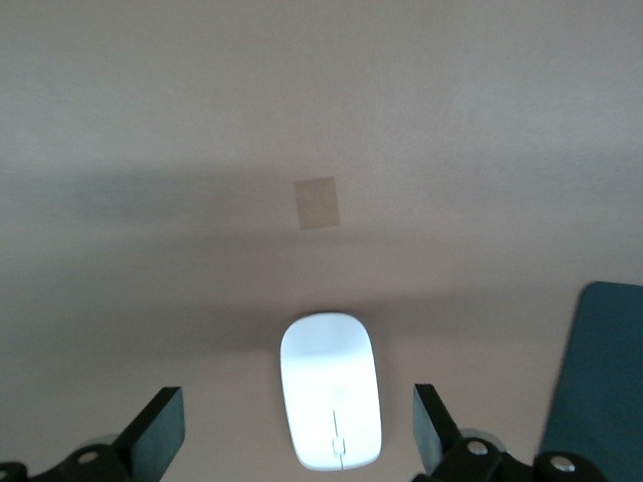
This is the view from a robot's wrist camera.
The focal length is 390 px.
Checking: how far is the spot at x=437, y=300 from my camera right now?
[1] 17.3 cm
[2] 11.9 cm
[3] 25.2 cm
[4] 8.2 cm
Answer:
[3]
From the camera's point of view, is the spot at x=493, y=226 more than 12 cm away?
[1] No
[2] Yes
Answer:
[2]
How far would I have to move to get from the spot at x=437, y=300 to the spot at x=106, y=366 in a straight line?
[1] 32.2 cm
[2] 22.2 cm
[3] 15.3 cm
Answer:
[2]
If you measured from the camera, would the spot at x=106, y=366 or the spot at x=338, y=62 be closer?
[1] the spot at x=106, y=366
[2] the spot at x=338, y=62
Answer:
[2]
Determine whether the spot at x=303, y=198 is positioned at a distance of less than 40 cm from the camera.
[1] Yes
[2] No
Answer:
[1]
